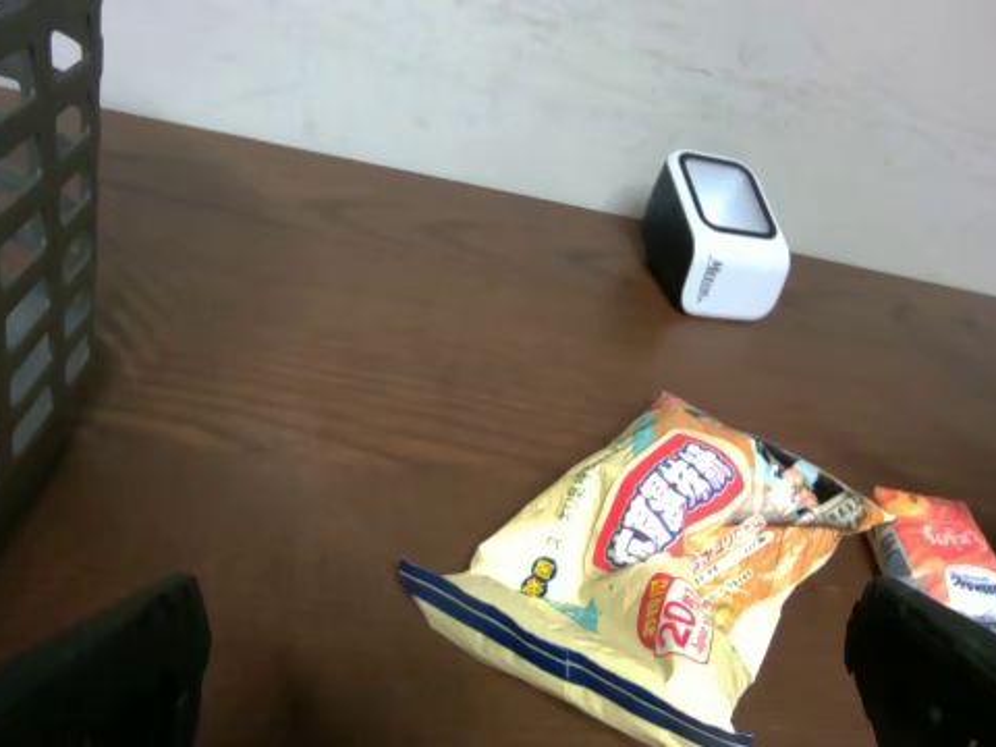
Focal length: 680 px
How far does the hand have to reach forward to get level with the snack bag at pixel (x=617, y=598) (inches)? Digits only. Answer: 4.7
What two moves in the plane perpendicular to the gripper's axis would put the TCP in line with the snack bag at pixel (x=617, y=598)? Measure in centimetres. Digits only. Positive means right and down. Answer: (3.6, 11.5)
